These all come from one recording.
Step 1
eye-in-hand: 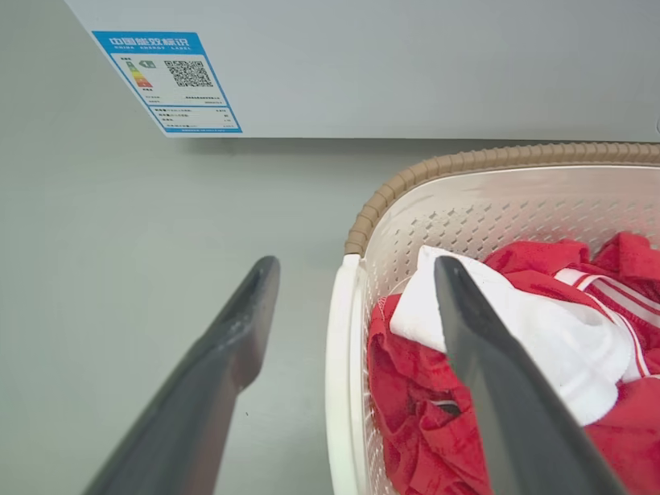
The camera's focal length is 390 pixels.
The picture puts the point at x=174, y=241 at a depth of 14.9 inches.
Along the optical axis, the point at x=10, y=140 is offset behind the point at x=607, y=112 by 4.8 inches.
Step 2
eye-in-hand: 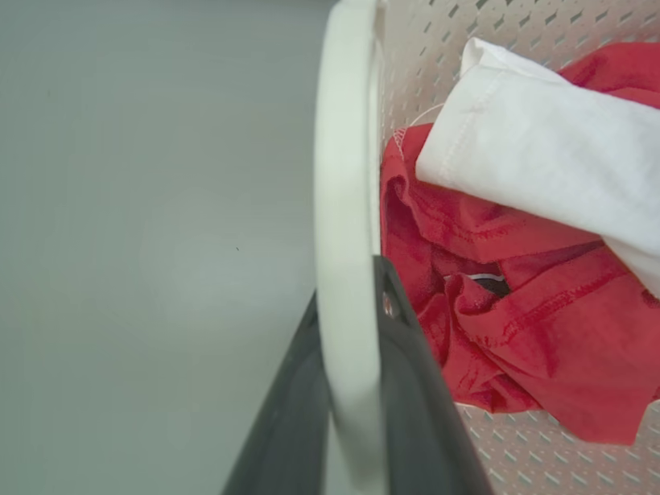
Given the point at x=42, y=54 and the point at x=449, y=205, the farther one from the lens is the point at x=42, y=54.
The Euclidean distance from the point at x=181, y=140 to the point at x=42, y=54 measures 4.3 inches.
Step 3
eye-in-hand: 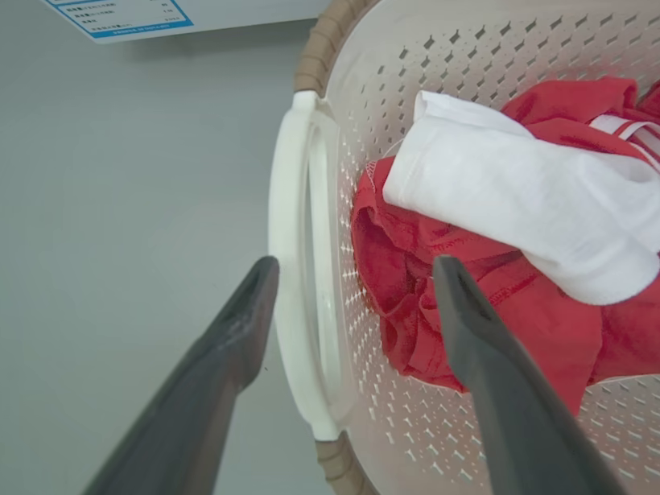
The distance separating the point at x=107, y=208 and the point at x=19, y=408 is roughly 6.2 inches.
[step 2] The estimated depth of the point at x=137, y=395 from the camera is 9.9 inches.
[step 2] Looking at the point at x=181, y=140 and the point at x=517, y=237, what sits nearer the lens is the point at x=517, y=237.
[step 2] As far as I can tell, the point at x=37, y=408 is 9.8 inches from the camera.
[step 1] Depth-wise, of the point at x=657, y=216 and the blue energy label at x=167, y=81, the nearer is the point at x=657, y=216.
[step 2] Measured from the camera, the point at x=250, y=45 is 10.4 inches away.
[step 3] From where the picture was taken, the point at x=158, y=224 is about 11.8 inches away.
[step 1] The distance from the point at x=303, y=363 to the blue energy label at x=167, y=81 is 9.9 inches.
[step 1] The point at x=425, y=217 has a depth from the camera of 10.0 inches.
